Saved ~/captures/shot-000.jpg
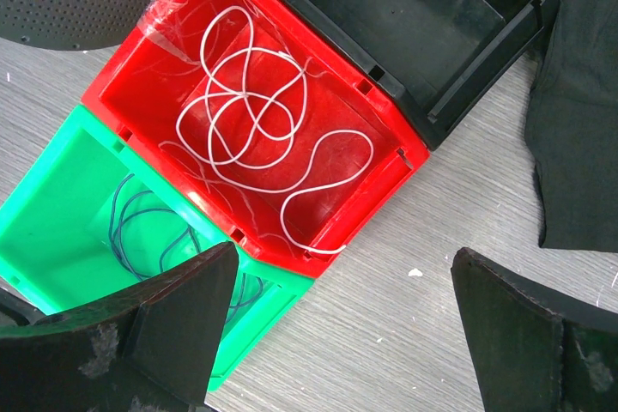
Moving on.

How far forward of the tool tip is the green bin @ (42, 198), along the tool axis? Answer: Along the gripper's pointing direction, the green bin @ (42, 198) lies ahead of the fingertips by 0.077 m.
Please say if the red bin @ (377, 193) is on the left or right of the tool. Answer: In this image, the red bin @ (377, 193) sits on the gripper's right.
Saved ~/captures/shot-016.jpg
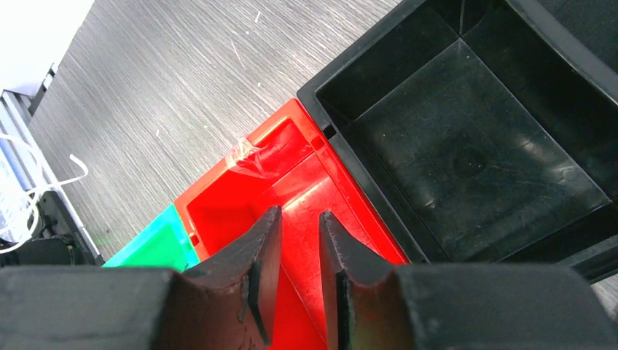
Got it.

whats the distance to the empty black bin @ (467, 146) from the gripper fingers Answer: From the fingertips, the distance to the empty black bin @ (467, 146) comes to 0.143 m.
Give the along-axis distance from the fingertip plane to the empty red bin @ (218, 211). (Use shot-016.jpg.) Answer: Along the tool axis, the empty red bin @ (218, 211) sits beyond the tool tip by 0.059 m.
